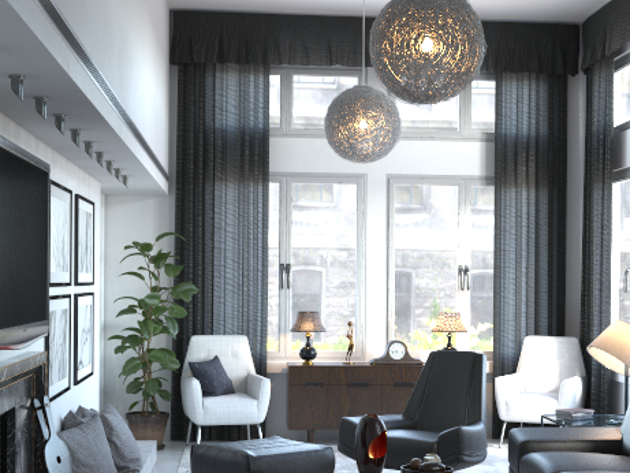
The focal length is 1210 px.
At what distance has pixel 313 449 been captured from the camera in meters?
6.30

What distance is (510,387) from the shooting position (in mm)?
9005

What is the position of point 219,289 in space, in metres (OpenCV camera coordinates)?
(-0.73, 0.41, 9.35)

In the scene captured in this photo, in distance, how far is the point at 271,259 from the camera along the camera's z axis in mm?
9515

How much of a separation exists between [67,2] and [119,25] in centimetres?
168

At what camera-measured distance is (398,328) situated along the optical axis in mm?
9558

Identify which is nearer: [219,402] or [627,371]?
[627,371]

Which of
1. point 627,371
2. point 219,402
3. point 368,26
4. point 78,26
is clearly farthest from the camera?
point 368,26

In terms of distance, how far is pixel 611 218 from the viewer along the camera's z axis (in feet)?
28.8

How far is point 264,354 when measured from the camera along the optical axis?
367 inches

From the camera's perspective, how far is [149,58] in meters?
7.38

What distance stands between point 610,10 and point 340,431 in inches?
151

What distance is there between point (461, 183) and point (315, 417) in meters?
2.21

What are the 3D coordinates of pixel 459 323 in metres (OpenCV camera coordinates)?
(1.10, 0.66, 9.14)

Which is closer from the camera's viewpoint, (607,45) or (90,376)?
(90,376)

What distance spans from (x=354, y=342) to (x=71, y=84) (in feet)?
18.8

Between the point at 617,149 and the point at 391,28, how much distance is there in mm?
4277

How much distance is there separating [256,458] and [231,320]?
131 inches

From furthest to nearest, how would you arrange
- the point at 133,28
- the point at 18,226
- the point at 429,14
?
the point at 133,28 → the point at 429,14 → the point at 18,226

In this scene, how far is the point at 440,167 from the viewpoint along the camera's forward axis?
9605 millimetres

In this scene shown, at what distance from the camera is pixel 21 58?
11.9 feet

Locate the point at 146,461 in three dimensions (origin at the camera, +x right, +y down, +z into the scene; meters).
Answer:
(-1.01, 1.36, 7.33)

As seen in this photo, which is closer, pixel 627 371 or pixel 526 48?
pixel 627 371
